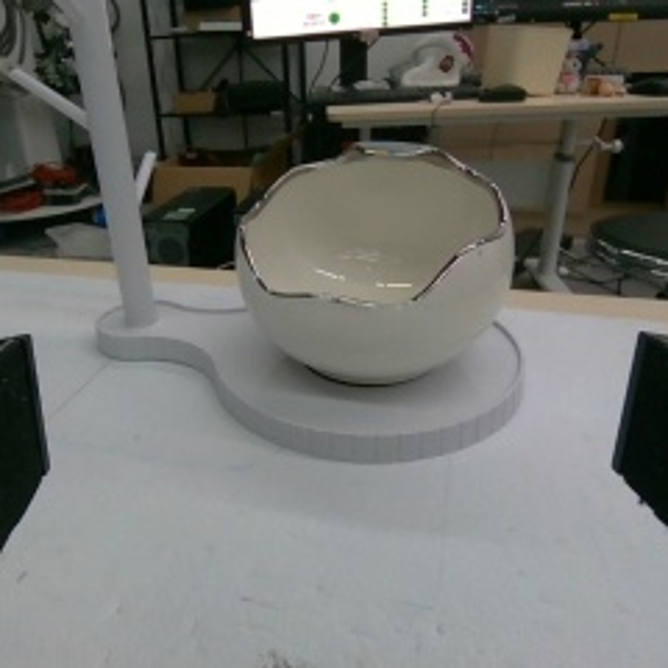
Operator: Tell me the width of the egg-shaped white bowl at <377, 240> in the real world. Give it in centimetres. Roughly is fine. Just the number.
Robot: 12
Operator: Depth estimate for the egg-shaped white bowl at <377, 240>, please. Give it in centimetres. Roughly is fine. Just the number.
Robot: 34
